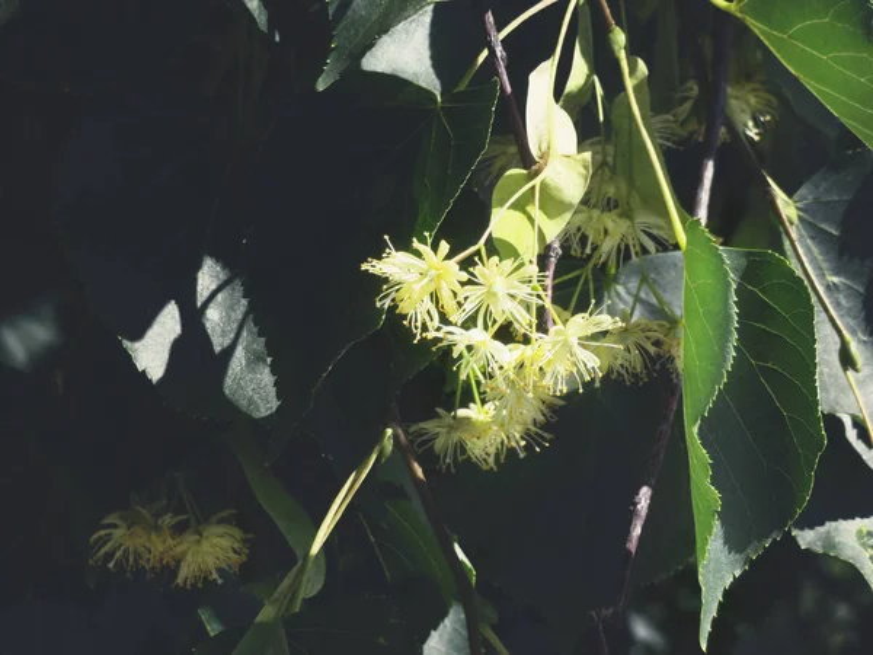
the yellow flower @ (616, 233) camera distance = 13.0 inches.
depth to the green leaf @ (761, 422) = 11.9 inches.
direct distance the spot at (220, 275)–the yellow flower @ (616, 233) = 3.0 inches.
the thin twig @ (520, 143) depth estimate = 12.2 inches.
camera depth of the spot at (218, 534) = 15.5 inches.
